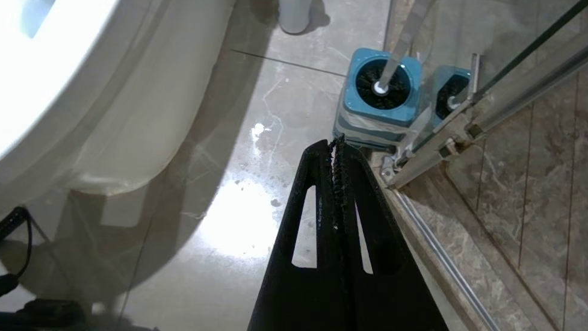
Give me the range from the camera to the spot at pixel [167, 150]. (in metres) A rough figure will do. 0.62 metres.
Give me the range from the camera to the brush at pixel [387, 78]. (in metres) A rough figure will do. 0.51 metres.
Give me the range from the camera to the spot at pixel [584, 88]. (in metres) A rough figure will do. 0.69 metres.
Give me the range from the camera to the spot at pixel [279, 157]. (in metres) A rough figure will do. 0.66 metres.
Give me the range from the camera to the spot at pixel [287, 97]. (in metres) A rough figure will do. 0.68 metres.
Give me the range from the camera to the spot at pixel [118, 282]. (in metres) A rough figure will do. 0.59 metres.
